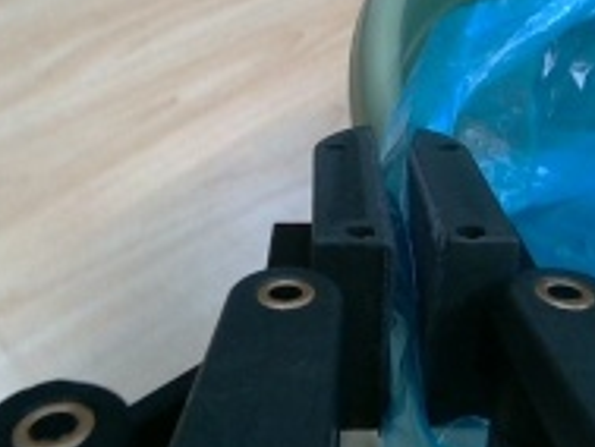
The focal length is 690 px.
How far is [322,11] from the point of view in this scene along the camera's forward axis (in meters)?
0.446

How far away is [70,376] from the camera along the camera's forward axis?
0.962ft

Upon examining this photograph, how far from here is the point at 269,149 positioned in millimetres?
374

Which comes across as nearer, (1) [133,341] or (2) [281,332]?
(2) [281,332]

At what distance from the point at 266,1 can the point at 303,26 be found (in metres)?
0.033

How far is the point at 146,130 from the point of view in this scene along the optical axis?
1.217 feet

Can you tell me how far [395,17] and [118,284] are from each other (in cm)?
21.7

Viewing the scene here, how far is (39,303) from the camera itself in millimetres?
309

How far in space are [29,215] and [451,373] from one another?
0.289 m

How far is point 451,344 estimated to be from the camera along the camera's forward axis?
0.271 feet

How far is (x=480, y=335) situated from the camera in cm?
8.1

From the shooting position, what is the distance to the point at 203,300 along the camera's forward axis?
319 mm

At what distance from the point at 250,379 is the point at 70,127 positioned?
0.331m

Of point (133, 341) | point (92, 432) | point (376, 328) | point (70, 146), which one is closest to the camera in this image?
point (92, 432)

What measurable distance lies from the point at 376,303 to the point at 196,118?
31.4cm

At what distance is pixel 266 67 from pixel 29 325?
200 mm

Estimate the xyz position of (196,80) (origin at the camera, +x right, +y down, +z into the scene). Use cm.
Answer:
(-5.8, -8.4, 39.7)

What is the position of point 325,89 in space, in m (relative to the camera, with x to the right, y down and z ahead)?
(0.017, -0.081, 0.405)

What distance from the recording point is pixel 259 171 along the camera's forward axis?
365 millimetres

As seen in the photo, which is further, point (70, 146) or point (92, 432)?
point (70, 146)

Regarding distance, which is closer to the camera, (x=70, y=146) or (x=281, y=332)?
(x=281, y=332)

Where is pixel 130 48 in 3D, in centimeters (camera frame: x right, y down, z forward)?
(-9.9, -10.5, 40.4)

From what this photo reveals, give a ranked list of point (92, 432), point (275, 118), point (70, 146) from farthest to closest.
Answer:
point (275, 118)
point (70, 146)
point (92, 432)
